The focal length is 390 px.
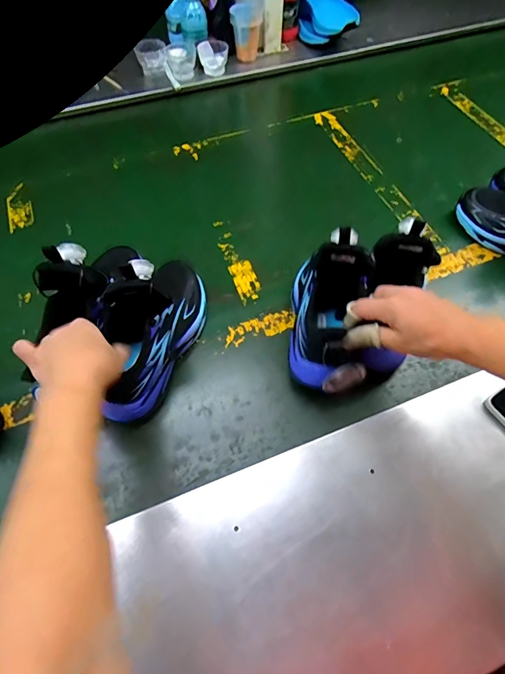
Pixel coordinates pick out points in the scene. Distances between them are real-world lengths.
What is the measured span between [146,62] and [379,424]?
2.945 feet

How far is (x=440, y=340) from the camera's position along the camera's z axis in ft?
1.162

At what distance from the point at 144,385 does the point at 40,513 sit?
0.738 feet

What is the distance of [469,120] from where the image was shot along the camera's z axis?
798 mm

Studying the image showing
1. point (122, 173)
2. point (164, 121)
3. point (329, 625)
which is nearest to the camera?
point (329, 625)

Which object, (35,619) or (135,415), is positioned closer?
(35,619)

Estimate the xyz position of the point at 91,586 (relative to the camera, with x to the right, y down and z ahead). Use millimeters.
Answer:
(-91, 141, 221)

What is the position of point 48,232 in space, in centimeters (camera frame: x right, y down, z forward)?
(-33.0, -16.9, 63.2)

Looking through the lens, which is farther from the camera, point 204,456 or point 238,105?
point 238,105

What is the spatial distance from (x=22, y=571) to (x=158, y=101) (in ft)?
2.866

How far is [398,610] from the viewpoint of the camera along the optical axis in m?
0.366

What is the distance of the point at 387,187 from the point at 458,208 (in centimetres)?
12.6

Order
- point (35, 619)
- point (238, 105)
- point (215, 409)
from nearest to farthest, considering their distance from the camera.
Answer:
point (35, 619) < point (215, 409) < point (238, 105)

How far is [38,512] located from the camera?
0.723ft

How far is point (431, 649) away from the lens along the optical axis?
0.354 meters

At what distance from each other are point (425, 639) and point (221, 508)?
0.728ft

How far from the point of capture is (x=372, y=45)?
3.025 ft

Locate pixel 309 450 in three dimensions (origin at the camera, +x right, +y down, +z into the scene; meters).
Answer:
(0.062, 0.123, 0.422)

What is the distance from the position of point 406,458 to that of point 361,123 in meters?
0.663

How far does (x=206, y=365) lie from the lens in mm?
512

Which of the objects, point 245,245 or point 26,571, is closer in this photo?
point 26,571

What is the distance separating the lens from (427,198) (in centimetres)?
69.0

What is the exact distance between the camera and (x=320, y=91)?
3.170 feet
